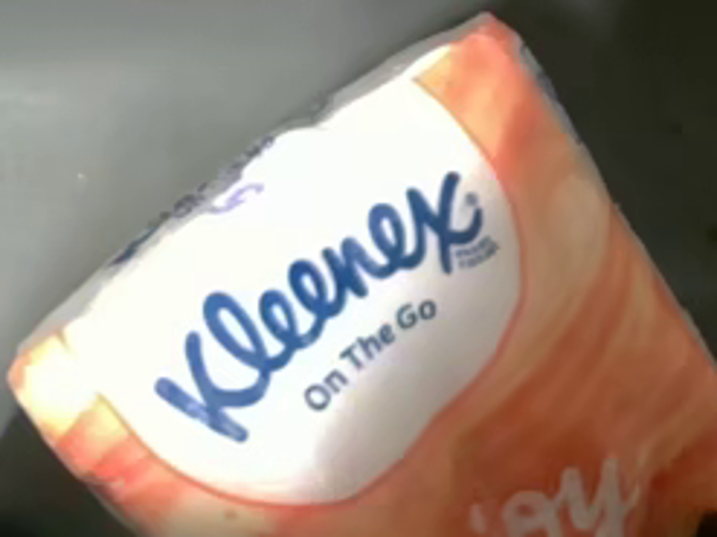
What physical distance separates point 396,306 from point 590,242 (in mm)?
20

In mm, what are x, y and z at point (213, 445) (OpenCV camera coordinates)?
(-11, 14, 74)

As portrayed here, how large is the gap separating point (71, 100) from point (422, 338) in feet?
0.145

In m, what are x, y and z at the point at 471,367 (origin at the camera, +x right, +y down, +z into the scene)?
(0.010, 0.008, 0.081)

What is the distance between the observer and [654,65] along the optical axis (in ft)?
0.358

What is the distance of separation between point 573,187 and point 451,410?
0.023 m

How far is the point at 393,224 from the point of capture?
78mm

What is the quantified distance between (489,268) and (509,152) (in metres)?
0.010

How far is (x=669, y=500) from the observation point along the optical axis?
0.090m

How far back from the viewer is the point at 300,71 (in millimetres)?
99

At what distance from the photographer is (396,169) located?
0.078 metres

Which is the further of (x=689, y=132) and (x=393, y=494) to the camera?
(x=689, y=132)

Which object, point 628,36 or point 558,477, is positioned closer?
point 558,477

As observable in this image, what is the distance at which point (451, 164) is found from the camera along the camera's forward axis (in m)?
0.080

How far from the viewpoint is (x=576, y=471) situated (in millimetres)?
85

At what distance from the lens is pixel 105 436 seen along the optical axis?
0.241 feet

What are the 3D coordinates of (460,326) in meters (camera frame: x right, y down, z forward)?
(0.009, 0.005, 0.081)

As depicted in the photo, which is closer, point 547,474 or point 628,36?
point 547,474

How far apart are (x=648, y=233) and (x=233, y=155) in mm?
48

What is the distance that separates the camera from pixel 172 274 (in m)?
0.074
